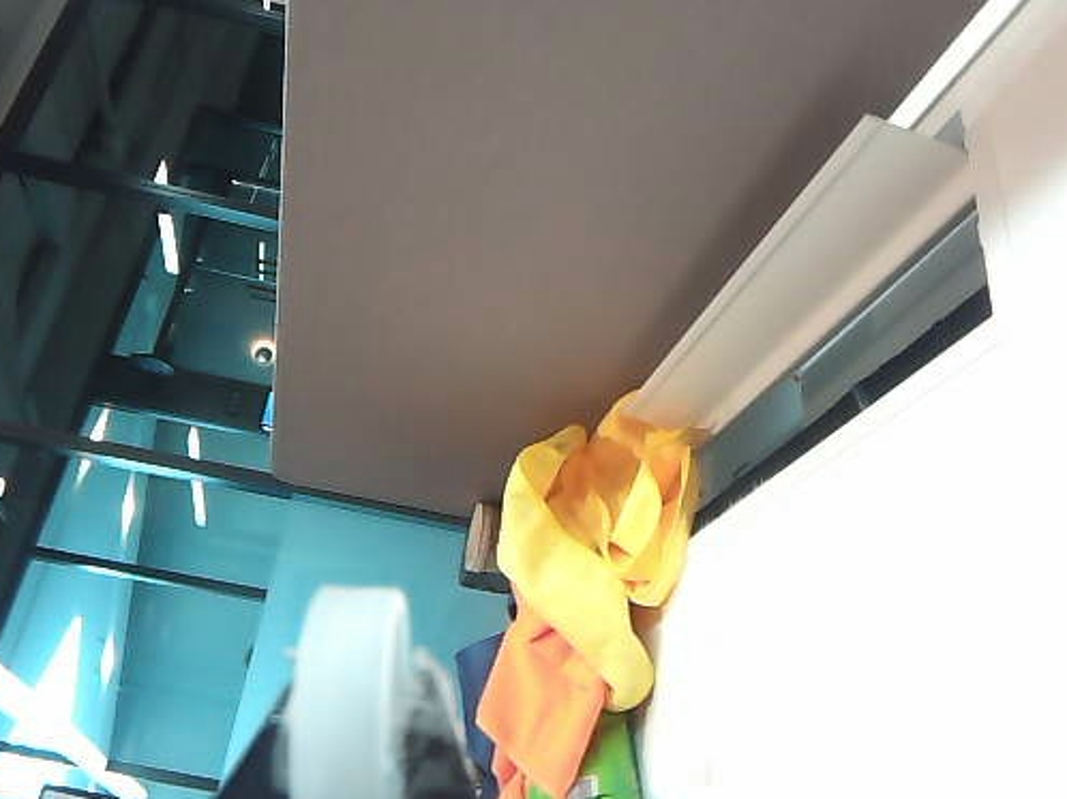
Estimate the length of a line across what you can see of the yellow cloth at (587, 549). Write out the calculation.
True span ~ 19.2 cm
Endpoints: (565, 640), (626, 397)
Span in pixels = sqrt((626 - 565)**2 + (640 - 397)**2) = 251 px
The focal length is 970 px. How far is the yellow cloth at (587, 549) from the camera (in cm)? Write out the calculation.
Distance = focal length * true span / span in pixels = 970 * 19.2 / 251 = 74.2 cm
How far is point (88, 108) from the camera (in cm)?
453.5
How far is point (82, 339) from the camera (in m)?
4.964
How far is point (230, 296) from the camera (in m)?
5.330
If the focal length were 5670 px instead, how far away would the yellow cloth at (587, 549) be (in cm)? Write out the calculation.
Distance = focal length * true span / span in pixels = 5670 * 19.2 / 251 = 433.7 cm
